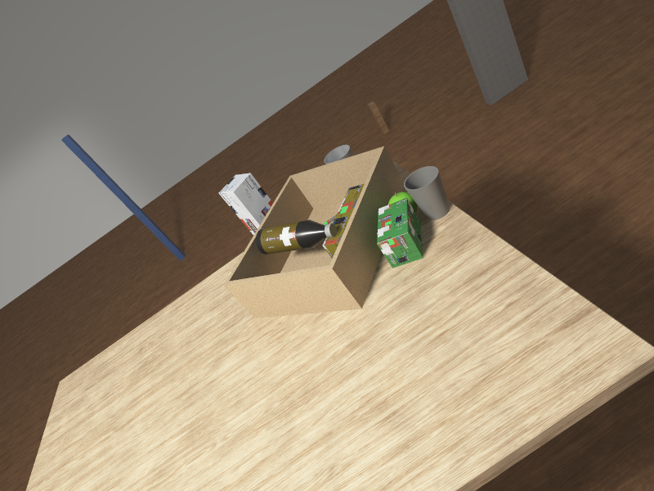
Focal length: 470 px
How far is it from the box seen at (399,233) over to the cup seen at (428,194)? Answer: That's roughly 11.5cm.
How far is it from point (310,194) over to the bottle seen at (293,236)? Answer: That's roughly 29.5cm.
How far is it from point (306,227) over to point (343,182)? Answer: That's roughly 25.9cm.
